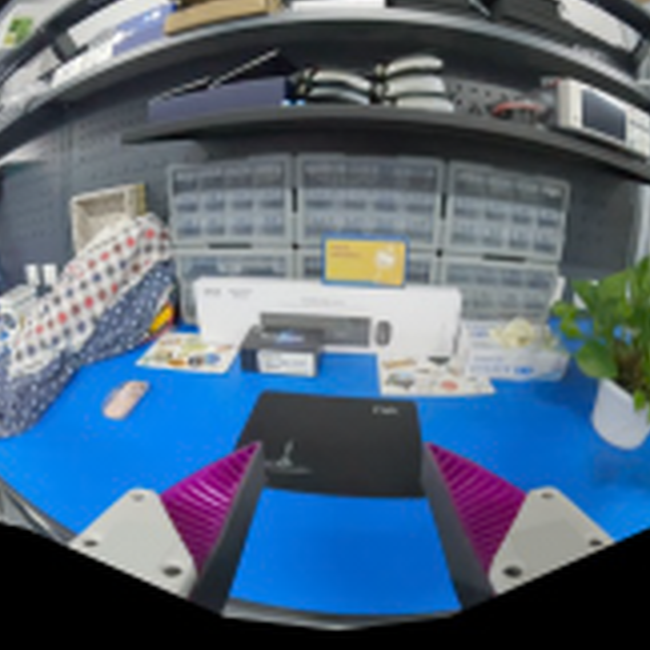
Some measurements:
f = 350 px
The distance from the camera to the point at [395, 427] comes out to 509 mm.
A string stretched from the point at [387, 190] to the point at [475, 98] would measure 356 mm.
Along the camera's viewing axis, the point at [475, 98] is 638 mm out.
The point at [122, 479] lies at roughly 390 mm from the camera.
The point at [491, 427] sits 493 mm from the camera.
